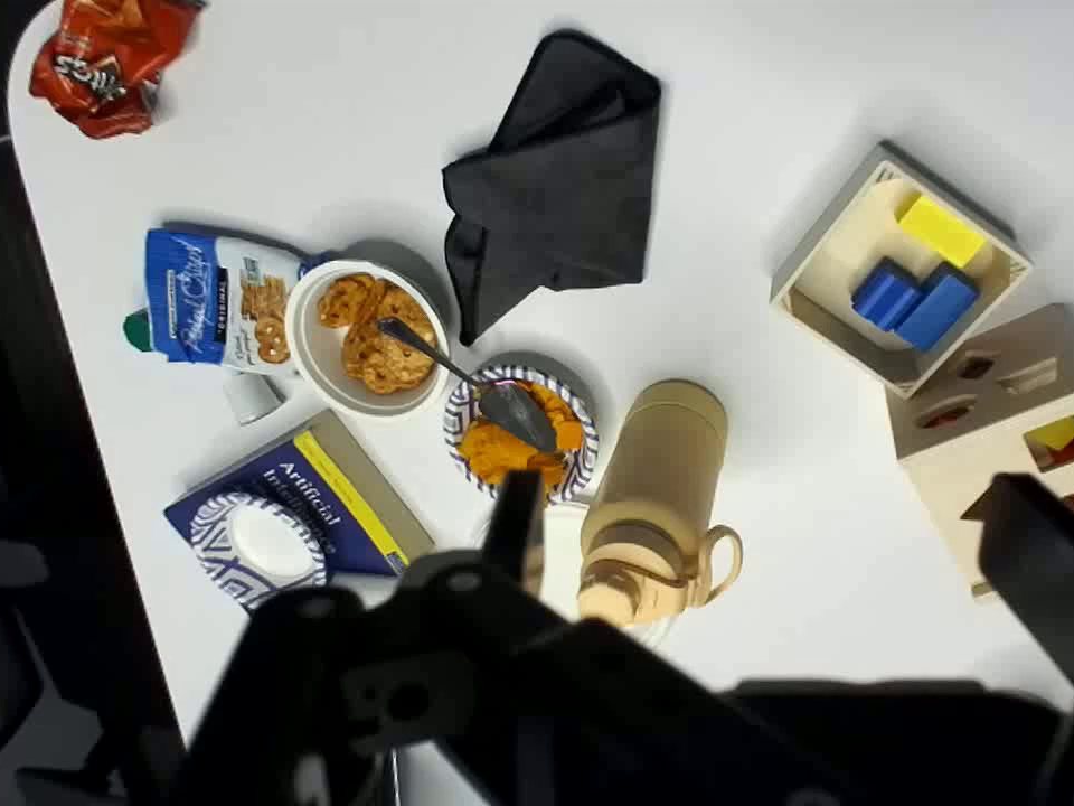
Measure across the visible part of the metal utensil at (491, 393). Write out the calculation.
Physical size ≈ 18.8 cm
Edge pixels: (378, 321), (555, 435)
Apparent size = √((555 − 378)² + (435 − 321)²) = 211 px
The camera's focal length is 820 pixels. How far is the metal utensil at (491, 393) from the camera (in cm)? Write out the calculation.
Distance from the camera = focal length × physical size ÷ apparent size = 820 × 18.8 ÷ 211 = 73.1 cm
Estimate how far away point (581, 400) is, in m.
0.74
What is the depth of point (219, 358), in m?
0.79
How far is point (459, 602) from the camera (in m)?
0.11
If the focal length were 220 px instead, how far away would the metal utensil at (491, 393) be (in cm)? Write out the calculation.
Distance from the camera = focal length × physical size ÷ apparent size = 220 × 18.8 ÷ 211 = 19.6 cm
